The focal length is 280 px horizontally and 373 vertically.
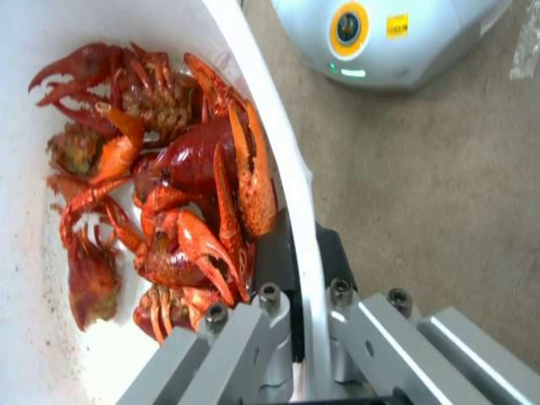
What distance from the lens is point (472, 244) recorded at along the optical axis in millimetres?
698

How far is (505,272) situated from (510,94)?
0.323m

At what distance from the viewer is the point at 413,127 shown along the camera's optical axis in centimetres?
76.4

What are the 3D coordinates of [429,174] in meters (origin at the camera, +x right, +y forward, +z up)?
(0.436, 0.747, 0.059)

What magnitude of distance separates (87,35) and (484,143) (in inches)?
32.78

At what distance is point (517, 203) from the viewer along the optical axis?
653 mm

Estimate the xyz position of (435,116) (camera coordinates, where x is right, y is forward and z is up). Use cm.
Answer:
(44.6, 73.4, 17.5)

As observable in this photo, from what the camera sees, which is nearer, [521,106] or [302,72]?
[521,106]

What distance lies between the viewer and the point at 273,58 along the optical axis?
976 millimetres

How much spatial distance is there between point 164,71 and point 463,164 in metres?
0.784

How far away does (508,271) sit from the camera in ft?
2.166

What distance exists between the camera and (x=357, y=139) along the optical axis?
843 mm

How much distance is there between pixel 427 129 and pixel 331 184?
0.963ft

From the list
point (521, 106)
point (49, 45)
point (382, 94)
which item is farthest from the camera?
point (382, 94)

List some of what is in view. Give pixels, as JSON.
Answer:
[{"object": "bowl", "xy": [292, 168]}]

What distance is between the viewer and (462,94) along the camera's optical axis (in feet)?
2.299

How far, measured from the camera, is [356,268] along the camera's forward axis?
85.2cm

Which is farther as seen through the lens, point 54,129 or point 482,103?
point 482,103
